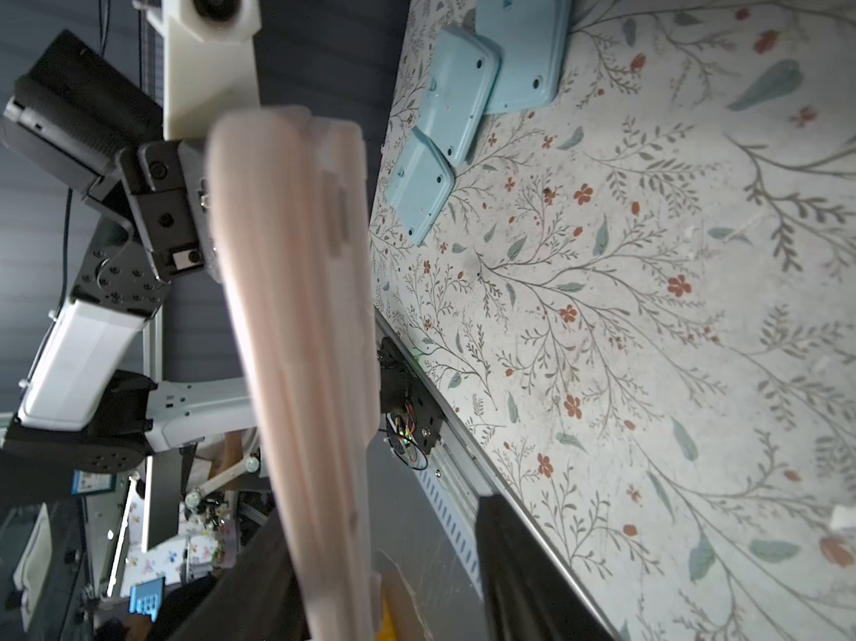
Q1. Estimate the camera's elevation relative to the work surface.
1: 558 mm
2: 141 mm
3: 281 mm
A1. 3: 281 mm

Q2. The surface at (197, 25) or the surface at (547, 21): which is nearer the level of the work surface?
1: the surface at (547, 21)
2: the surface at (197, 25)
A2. 1: the surface at (547, 21)

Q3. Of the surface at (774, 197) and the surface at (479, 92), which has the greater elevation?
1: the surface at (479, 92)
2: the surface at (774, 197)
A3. 1: the surface at (479, 92)

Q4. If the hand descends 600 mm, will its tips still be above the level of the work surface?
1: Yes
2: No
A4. 2: No

